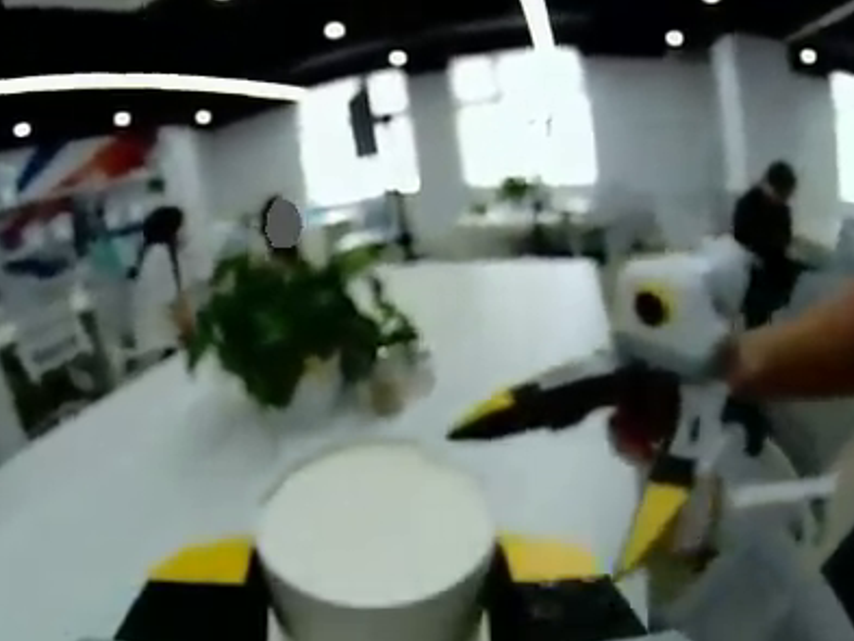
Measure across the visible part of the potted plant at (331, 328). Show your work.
Actual span ≈ 40.3 cm
Endpoints: (189, 334), (415, 326)
Span in pixels = √((415 − 189)² + (334 − 326)²) = 226 px
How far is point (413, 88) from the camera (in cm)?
509.3
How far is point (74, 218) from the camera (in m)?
4.239
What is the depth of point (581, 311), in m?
1.177
